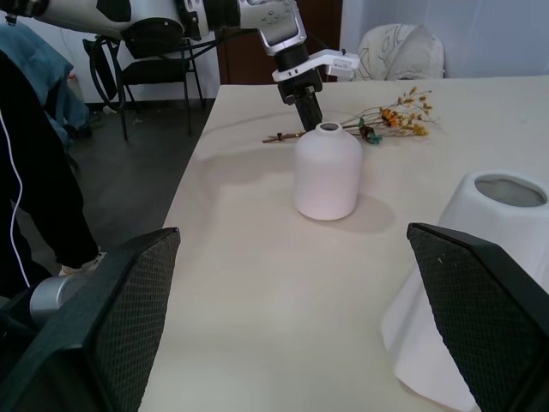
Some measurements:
1. How far does the spot at (x=412, y=34) lie from the point of view of this shot (mm)?
1262 millimeters.
2. What's the range from the camera to the spot at (x=152, y=16) (mm)?
355 millimeters.
3. what's the real distance the spot at (x=152, y=16) to the spot at (x=448, y=247)
Measure in mm.
383 millimeters.
4. Is the spot at (x=298, y=93) more in the foreground than the spot at (x=202, y=18)?
No.
5. how far apart the spot at (x=102, y=324) and the spot at (x=202, y=18)
Measure in mm.
402 millimeters.
6. How much distance separates the camera from the spot at (x=358, y=333) (mm)?
262 millimeters.
